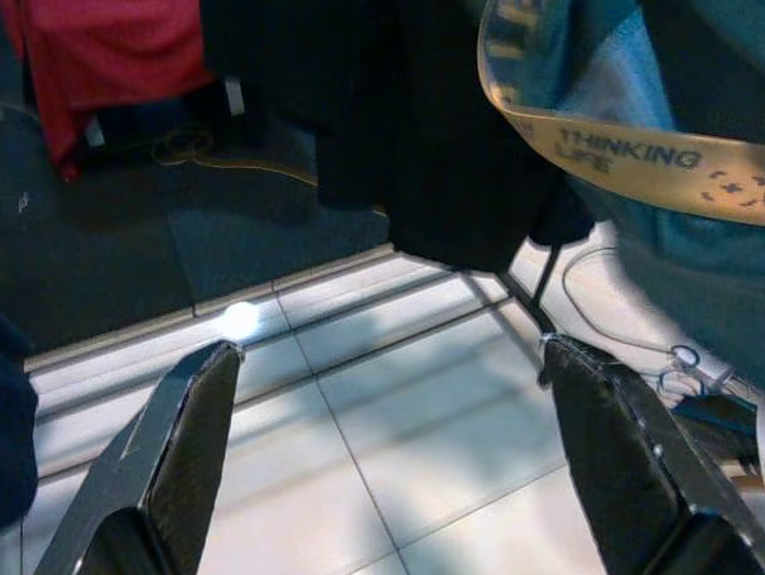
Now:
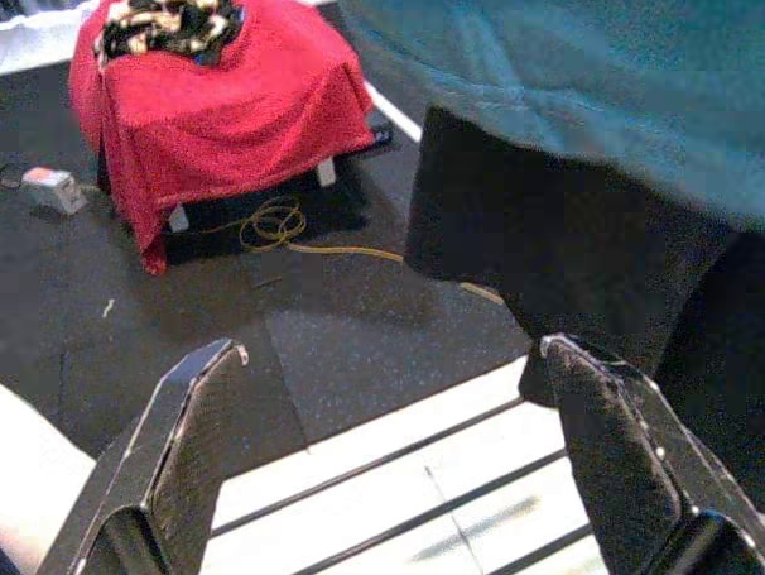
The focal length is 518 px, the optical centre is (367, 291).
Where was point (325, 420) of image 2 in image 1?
[210, 287]
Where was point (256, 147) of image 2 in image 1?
[163, 60]
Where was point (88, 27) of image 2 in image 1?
out of view
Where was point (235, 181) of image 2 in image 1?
[144, 91]
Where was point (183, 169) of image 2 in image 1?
[95, 77]
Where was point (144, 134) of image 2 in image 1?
[57, 39]
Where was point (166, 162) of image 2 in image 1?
[78, 68]
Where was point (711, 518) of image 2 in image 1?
on the gripper
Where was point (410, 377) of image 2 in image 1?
[288, 262]
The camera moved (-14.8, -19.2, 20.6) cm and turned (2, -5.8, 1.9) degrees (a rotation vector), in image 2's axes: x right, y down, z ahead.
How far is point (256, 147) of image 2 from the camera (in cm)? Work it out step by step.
Match in image 1: (163, 60)
Lens distortion: small
Without the rotation = (163, 60) rotated by (-2, 5.8, -1.9) degrees = (217, 94)
Parallax in y = 94 - 147 = -53 px
Pixels from centre = 94 - 291 = -197 px
Depth = (focal length * move down - pixels from centre * move ahead) / parallax = (518 * (-19.2) - (-197) * 20.6) / (-53) = (-9945.6 - (-4058.2)) / (-53) = -5887.4 / (-53) = 111.1 cm
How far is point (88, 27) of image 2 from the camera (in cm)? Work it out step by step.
Match in image 1: out of view, so can't triangulate
Depth: about 131.5 cm
